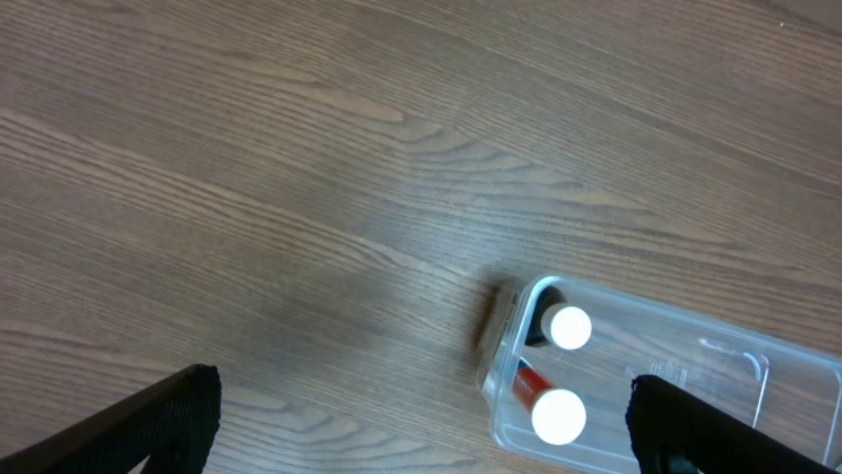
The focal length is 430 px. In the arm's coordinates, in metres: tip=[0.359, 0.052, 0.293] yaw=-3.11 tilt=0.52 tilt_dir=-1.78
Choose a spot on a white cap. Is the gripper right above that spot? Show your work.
White cap: at (559, 415)
Where the gripper would land: (377, 289)
Error right in the image ≈ 0.110 m
Error up in the image ≈ -0.069 m
Image right, in the arm's axes = (cos(yaw), sin(yaw)) = (cos(-3.11), sin(-3.11)) = (-1.000, -0.032)
Image up, in the arm's axes = (-sin(yaw), cos(yaw)) = (0.032, -1.000)
Move = error right * image right + error up * image up = 0.110 * (-1.000, -0.032) + (-0.069) * (0.032, -1.000) = (-0.112, 0.065) m
New position = tip + move = (0.359, 0.052) + (-0.112, 0.065) = (0.247, 0.117) m
Length of the move = sqrt((-0.112)^2 + 0.065^2) = 0.129 m
Lined up (within 0.02 m)? 0.129 >= 0.02, so no
